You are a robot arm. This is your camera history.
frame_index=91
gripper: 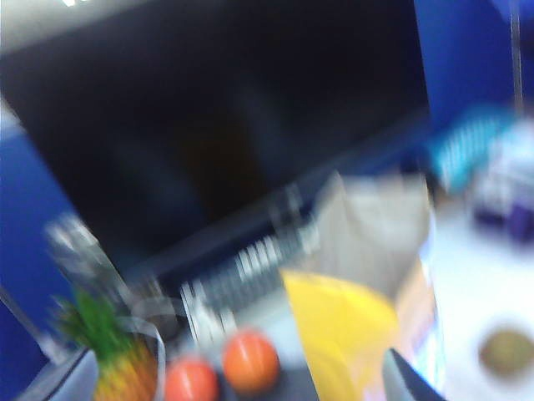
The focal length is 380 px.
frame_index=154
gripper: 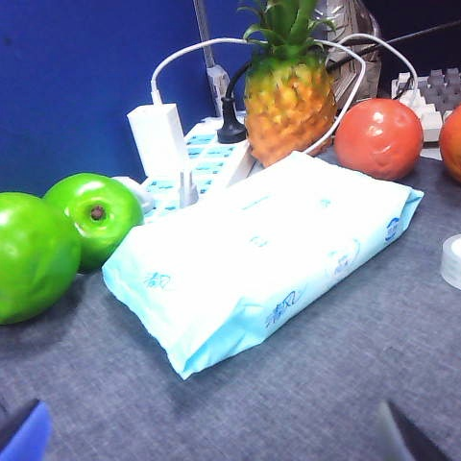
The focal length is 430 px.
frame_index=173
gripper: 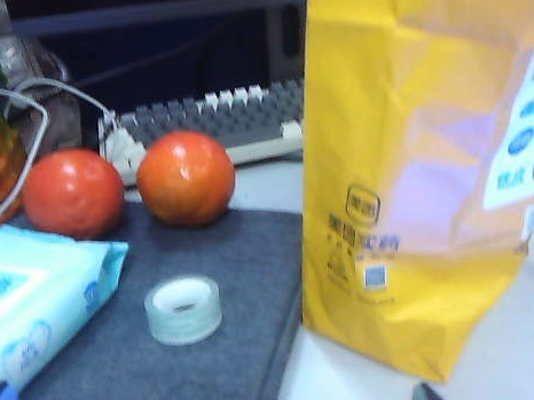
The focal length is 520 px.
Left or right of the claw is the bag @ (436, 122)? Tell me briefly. I'm going with right.
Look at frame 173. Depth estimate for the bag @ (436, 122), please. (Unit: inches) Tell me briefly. That's 9.0 in.
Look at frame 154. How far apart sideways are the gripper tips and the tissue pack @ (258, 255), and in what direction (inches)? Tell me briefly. Should be 0.4 in to the right.
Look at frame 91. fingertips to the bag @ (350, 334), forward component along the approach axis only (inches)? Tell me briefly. 6.0 in more.
